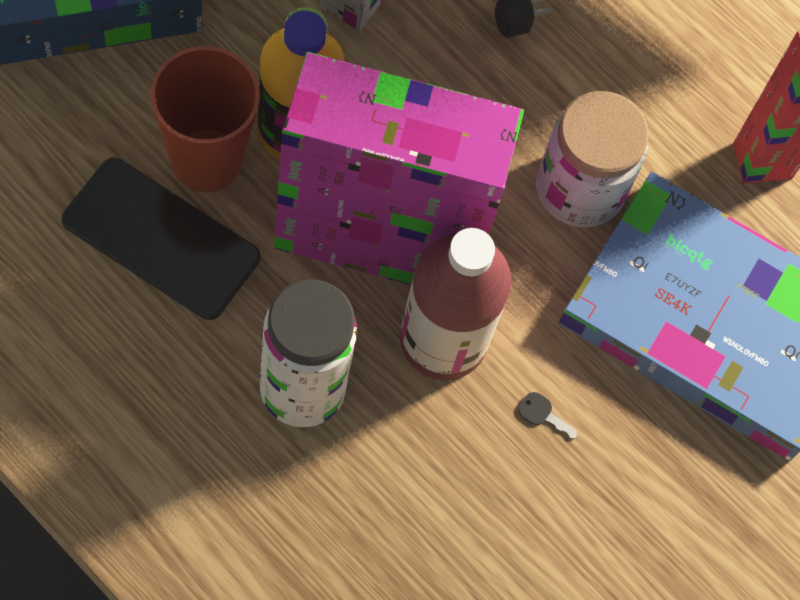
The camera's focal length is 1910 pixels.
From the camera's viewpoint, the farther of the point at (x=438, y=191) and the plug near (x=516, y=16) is the plug near (x=516, y=16).
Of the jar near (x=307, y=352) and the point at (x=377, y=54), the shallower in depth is the jar near (x=307, y=352).
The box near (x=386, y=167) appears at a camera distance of 4 feet.
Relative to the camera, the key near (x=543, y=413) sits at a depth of 5 feet.
